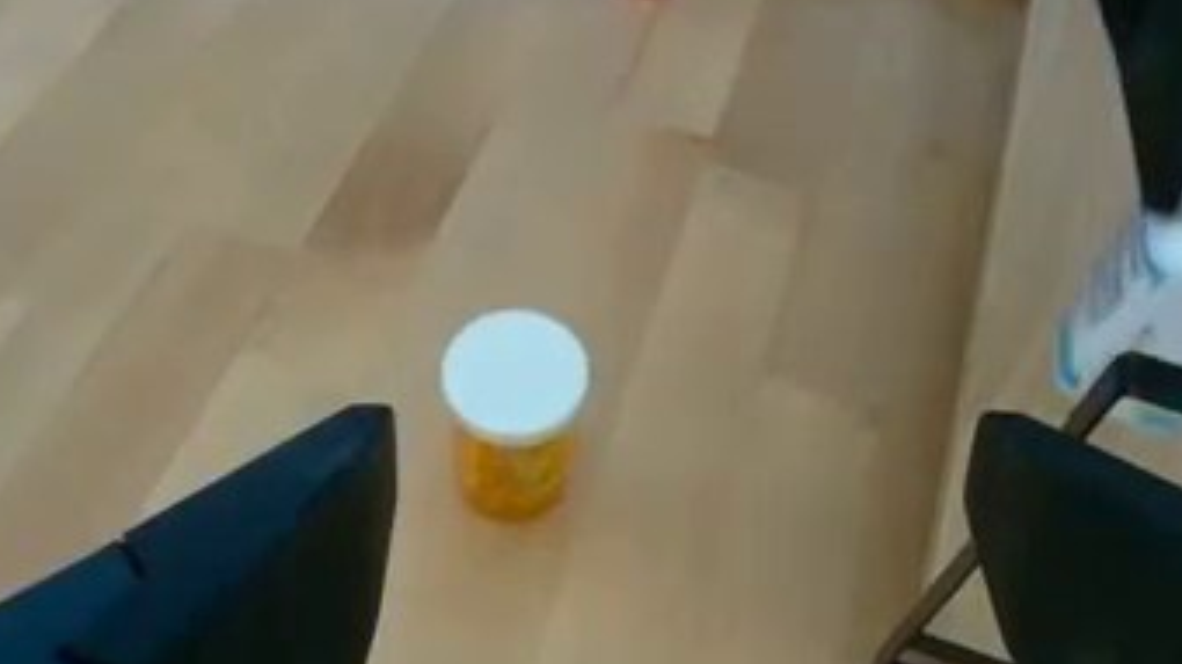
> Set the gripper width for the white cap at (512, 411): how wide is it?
4.4 cm.
